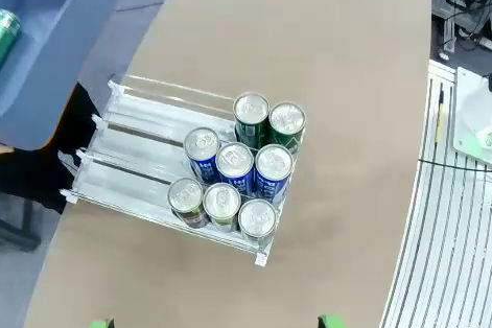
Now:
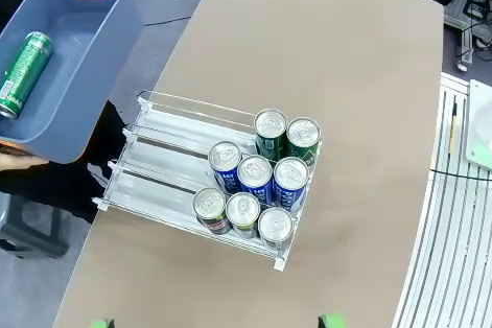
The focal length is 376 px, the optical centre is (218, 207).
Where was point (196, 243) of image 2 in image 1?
[172, 238]
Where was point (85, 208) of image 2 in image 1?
[54, 199]
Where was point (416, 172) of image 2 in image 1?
[405, 164]
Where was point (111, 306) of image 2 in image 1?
[85, 303]
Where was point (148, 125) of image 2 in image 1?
[120, 111]
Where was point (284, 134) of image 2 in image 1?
[266, 119]
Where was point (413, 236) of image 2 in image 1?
[401, 229]
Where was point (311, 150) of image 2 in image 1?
[295, 138]
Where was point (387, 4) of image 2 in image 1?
out of view
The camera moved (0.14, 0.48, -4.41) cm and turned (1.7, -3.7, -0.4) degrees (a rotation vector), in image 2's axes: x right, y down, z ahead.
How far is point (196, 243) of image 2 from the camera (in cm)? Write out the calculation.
In image 1: (172, 238)
Lens distortion: small
With the camera's turn undone = (172, 238) rotated by (-1.7, 3.7, 0.4) degrees = (196, 249)
Parallax in y = 249 - 243 = 6 px, too small to triangulate
Estimated depth ≈ 68.0 cm
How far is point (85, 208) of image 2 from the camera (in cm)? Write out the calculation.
In image 1: (54, 199)
Lens distortion: too large to triangulate
Estimated depth ≈ 100.5 cm
